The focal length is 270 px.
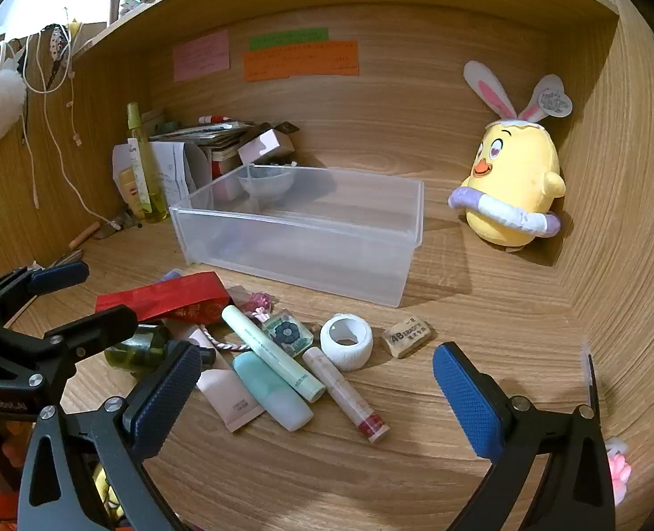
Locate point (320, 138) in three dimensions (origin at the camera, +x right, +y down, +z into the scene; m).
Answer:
(-0.011, -0.222, 0.443)

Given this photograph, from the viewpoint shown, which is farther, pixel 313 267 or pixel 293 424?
pixel 313 267

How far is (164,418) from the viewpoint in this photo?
67 millimetres

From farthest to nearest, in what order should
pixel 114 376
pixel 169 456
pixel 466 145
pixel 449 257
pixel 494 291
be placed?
1. pixel 466 145
2. pixel 449 257
3. pixel 494 291
4. pixel 114 376
5. pixel 169 456

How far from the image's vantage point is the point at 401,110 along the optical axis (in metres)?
0.380

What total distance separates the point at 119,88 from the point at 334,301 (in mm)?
605

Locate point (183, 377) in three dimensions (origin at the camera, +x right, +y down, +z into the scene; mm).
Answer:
(-52, 41, 85)

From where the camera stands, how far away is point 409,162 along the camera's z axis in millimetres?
426

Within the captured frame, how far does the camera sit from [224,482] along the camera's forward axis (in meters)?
0.120

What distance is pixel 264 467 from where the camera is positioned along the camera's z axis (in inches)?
5.21

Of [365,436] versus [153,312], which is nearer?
[365,436]

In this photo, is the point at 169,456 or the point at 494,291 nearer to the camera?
the point at 169,456

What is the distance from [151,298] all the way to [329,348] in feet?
0.518

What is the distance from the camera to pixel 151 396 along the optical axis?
0.211 ft

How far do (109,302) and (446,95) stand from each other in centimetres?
51.0

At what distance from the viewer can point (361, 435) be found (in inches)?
5.97

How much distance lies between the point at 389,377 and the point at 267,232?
0.161 metres

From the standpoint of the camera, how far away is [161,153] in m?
0.359

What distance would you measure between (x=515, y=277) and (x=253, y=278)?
310mm

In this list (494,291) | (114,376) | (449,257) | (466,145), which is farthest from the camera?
(466,145)

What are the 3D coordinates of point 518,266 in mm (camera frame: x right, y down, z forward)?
(250, 1, 296)

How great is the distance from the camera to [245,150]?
0.410 m

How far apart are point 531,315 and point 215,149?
0.492 meters
